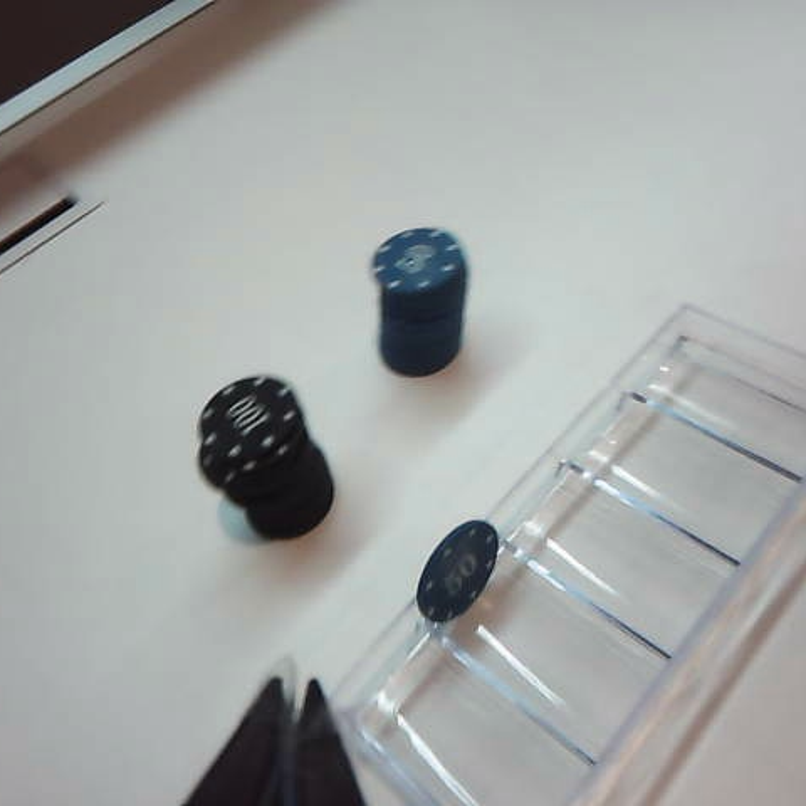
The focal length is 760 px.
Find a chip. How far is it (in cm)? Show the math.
Position in the image: (459, 571)
Edge pixels: (424, 617), (492, 525)
Span in the image = √((492 − 424)² + (617 − 525)²) = 114 px
True span ≈ 3.9 cm
Distance = focal length × true span ÷ span in the image = 760 × 3.9 ÷ 114 = 26.0 cm
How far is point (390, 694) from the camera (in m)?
0.26
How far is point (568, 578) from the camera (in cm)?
27.1
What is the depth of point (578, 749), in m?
0.24
